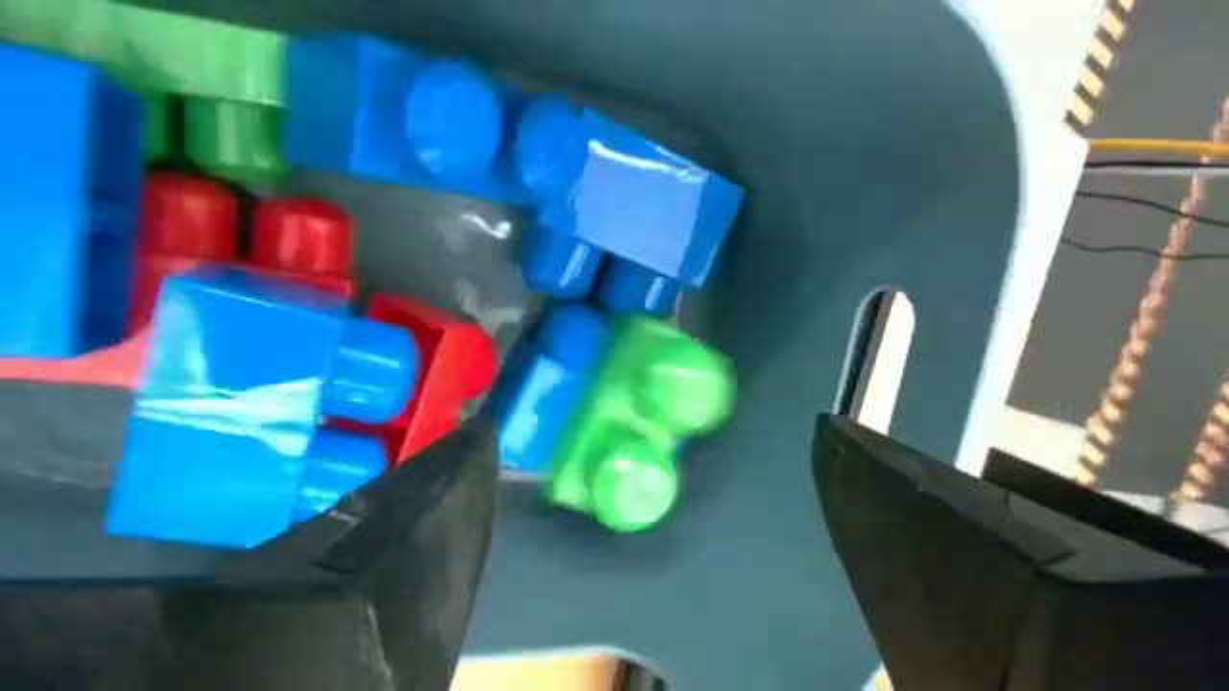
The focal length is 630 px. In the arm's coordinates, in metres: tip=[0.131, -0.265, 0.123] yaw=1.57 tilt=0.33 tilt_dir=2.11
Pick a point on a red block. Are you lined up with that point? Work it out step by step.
Red block: at (457, 352)
Spot straight below the gripper: (559, 341)
Gap right in the picture: about -0.032 m
Gap up in the picture: about 0.001 m
Picture right, in the arm's axes = (cos(yaw), sin(yaw)) = (cos(1.57), sin(1.57)) = (0.001, 1.000)
Picture up, in the arm's axes = (-sin(yaw), cos(yaw)) = (-1.000, 0.001)
Move = gap right * picture right + gap up * picture up = -0.032 * (0.001, 1.000) + 0.001 * (-1.000, 0.001) = (-0.001, -0.032) m
Target = tip + move = (0.131, -0.265) + (-0.001, -0.032) = (0.130, -0.297) m
Distance to move = sqrt((-0.001)^2 + (-0.032)^2) = 0.032 m
Lined up (within 0.02 m)? 0.032 >= 0.02, so no
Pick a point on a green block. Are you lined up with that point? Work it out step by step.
Green block: at (659, 402)
Spot straight below the gripper: (559, 341)
Gap right in the picture: about 0.024 m
Gap up in the picture: about -0.014 m
Picture right, in the arm's axes = (cos(yaw), sin(yaw)) = (cos(1.57), sin(1.57)) = (0.001, 1.000)
Picture up, in the arm's axes = (-sin(yaw), cos(yaw)) = (-1.000, 0.001)
Move = gap right * picture right + gap up * picture up = 0.024 * (0.001, 1.000) + (-0.014) * (-1.000, 0.001) = (0.014, 0.024) m
Target = tip + move = (0.131, -0.265) + (0.014, 0.024) = (0.145, -0.241) m
Distance to move = sqrt(0.014^2 + 0.024^2) = 0.028 m
Lined up (within 0.02 m)? 0.028 >= 0.02, so no
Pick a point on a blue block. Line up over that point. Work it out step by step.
Blue block: at (70, 116)
Spot straight below the gripper: (559, 341)
Gap right in the picture: about -0.108 m
Gap up in the picture: about 0.059 m
Picture right, in the arm's axes = (cos(yaw), sin(yaw)) = (cos(1.57), sin(1.57)) = (0.001, 1.000)
Picture up, in the arm's axes = (-sin(yaw), cos(yaw)) = (-1.000, 0.001)
Move = gap right * picture right + gap up * picture up = -0.108 * (0.001, 1.000) + 0.059 * (-1.000, 0.001) = (-0.059, -0.108) m
Target = tip + move = (0.131, -0.265) + (-0.059, -0.108) = (0.072, -0.373) m
Distance to move = sqrt((-0.059)^2 + (-0.108)^2) = 0.123 m
Lined up to begin with (within 0.02 m)? 0.123 >= 0.02, so no
